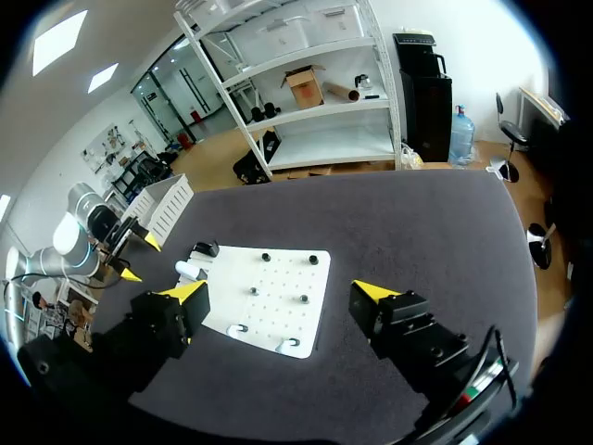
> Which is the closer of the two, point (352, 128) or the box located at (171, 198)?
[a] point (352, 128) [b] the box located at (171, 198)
[b] the box located at (171, 198)
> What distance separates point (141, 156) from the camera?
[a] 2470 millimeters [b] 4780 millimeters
[a] 2470 millimeters
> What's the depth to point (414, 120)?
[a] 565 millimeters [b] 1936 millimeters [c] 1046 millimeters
[c] 1046 millimeters
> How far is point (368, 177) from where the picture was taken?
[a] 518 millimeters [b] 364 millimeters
[b] 364 millimeters
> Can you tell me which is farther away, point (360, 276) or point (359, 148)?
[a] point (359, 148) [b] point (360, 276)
[a] point (359, 148)
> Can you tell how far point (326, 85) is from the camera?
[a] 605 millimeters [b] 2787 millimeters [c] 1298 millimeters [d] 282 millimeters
[c] 1298 millimeters
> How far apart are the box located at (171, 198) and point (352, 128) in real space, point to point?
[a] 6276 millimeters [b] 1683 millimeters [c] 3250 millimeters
[b] 1683 millimeters
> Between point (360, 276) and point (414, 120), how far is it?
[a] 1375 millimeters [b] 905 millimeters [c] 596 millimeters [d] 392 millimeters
[a] 1375 millimeters
